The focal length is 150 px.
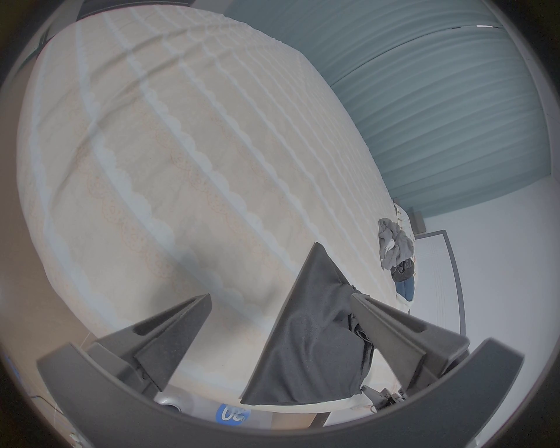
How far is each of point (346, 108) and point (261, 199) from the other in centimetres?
154.7

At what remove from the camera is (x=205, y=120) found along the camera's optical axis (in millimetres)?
154

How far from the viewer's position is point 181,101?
0.134 metres

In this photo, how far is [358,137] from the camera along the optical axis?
855mm

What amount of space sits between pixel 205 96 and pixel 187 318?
0.819ft

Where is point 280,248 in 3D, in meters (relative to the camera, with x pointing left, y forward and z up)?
(-0.001, 0.189, -0.030)

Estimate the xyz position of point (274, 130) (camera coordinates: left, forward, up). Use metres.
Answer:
(0.007, 0.238, 0.163)

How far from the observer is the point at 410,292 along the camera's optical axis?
563 mm

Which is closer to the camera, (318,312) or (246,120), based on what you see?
(318,312)

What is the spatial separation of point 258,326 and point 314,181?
9.97 inches

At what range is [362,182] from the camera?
21.29 inches

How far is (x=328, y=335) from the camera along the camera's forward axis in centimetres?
19.2

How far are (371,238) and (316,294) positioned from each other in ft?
1.191

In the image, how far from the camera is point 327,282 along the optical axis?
220mm

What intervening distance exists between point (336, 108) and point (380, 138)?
839 mm

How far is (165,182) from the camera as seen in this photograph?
0.379 ft

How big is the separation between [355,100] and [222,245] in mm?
1630

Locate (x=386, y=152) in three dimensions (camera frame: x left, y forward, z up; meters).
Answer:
(-1.046, 1.202, 0.698)

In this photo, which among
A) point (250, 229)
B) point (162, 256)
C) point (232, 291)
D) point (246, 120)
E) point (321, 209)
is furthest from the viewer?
point (321, 209)

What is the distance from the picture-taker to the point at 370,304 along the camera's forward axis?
7.0cm

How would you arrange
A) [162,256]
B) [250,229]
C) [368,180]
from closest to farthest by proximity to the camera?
[162,256]
[250,229]
[368,180]

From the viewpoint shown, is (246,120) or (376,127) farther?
(376,127)
